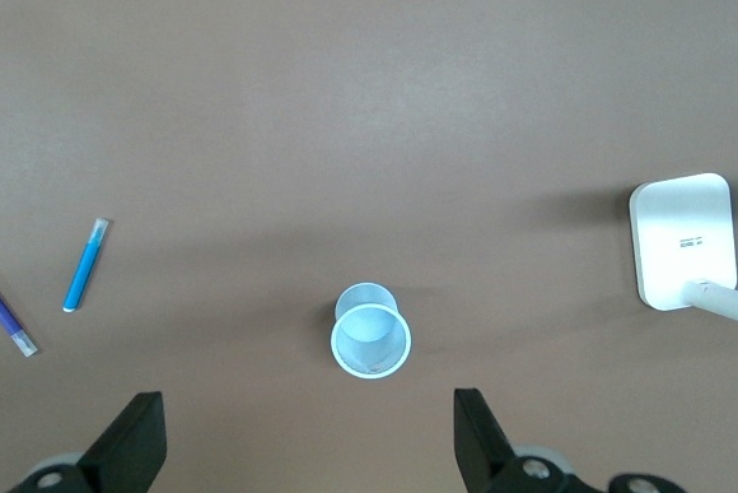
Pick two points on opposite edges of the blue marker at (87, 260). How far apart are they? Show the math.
True span ≈ 13.2 cm
Edge pixels: (68, 311), (103, 219)
Apparent span = √((103 - 68)² + (311 - 219)²) = 98 px
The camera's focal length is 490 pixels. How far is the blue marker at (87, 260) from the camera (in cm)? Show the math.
Depth = focal length · true span / apparent span = 490 · 13.2 / 98 = 66.0 cm
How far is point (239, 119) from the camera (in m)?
0.62
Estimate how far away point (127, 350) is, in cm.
66.2
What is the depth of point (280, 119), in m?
0.62
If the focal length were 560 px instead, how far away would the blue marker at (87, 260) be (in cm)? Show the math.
Depth = focal length · true span / apparent span = 560 · 13.2 / 98 = 75.4 cm
